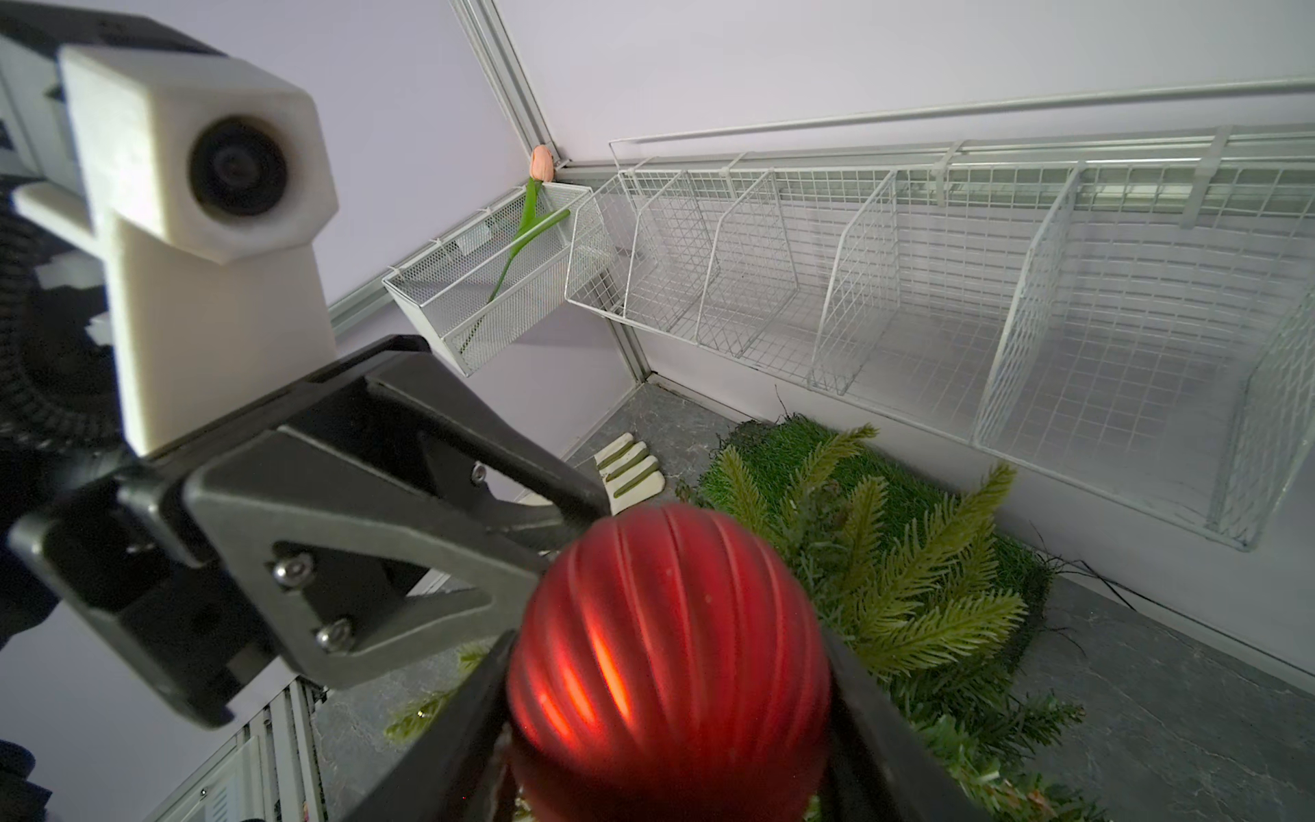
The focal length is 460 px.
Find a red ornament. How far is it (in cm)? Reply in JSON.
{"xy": [668, 677], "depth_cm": 6.3}
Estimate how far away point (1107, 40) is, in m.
0.228
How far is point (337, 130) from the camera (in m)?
0.544
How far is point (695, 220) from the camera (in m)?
0.540
